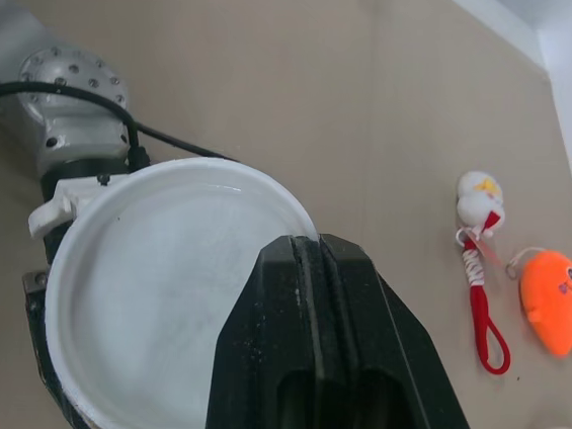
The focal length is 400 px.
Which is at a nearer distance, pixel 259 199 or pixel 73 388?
pixel 73 388

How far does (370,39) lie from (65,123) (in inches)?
14.55

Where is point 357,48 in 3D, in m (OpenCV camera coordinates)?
(0.080, -0.187, 0.446)

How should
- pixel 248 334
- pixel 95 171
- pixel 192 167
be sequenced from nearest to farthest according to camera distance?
pixel 248 334 → pixel 192 167 → pixel 95 171

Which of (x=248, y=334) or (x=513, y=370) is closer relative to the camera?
(x=248, y=334)

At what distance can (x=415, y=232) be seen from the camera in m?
0.383

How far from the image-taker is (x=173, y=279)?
0.337ft

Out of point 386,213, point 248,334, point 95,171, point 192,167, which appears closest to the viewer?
point 248,334

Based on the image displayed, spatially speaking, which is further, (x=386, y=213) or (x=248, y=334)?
(x=386, y=213)

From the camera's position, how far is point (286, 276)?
0.071 metres

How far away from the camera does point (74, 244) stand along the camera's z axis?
0.093 metres

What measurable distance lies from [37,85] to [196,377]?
0.565ft

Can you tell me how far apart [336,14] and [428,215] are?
247 mm

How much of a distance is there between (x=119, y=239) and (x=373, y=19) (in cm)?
47.5

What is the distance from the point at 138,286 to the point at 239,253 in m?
0.027

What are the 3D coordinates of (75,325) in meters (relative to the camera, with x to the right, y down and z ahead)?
(-0.050, 0.026, 0.092)

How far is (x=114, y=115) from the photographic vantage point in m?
0.222

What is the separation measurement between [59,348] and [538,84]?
2.530 feet

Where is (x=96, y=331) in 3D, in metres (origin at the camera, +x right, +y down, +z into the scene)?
(-0.045, 0.028, 0.094)

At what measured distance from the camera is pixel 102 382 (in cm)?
8.9

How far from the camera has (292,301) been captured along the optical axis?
0.066 m

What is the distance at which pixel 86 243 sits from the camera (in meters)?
0.096

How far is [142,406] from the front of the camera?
0.296 ft
